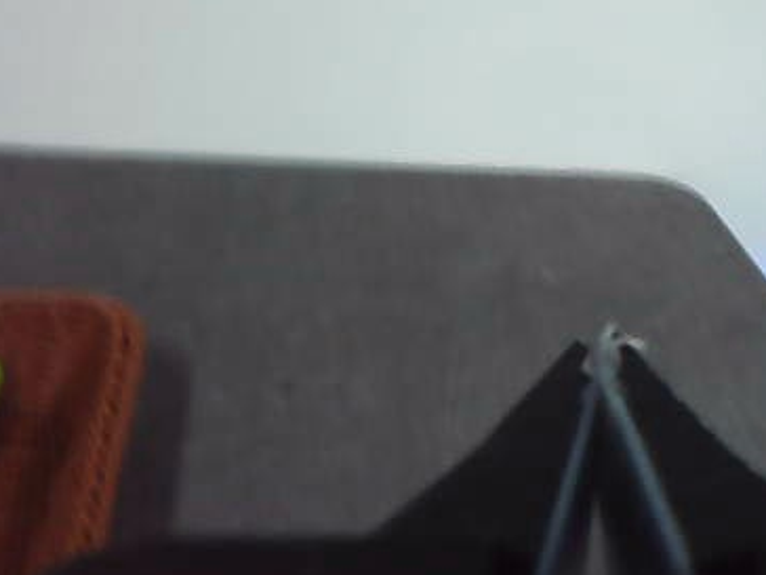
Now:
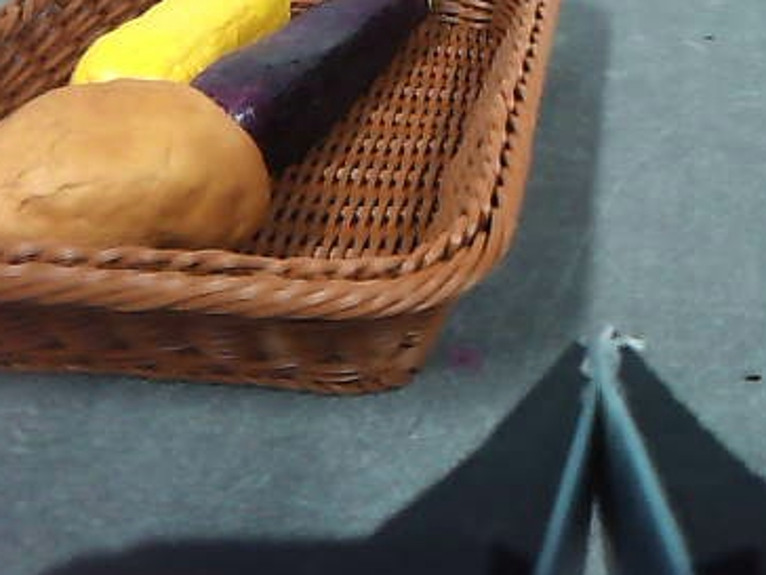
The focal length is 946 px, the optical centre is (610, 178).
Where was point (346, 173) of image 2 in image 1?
out of view
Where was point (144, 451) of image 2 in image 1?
out of view
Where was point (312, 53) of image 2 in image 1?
out of view
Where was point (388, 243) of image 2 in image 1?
out of view
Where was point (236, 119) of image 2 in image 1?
out of view
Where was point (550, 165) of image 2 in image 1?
out of view
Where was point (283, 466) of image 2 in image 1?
out of view
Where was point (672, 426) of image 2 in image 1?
on the gripper
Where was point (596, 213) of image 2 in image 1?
out of view
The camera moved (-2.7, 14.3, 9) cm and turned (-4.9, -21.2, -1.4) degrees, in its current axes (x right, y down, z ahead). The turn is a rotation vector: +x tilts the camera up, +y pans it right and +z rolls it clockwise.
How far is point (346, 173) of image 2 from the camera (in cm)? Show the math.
Same point in image 1: out of view, so can't triangulate
Depth by eye ≈ 36.0 cm
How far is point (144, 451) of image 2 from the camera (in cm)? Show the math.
Same point in image 1: out of view, so can't triangulate
Depth by eye ≈ 25.9 cm
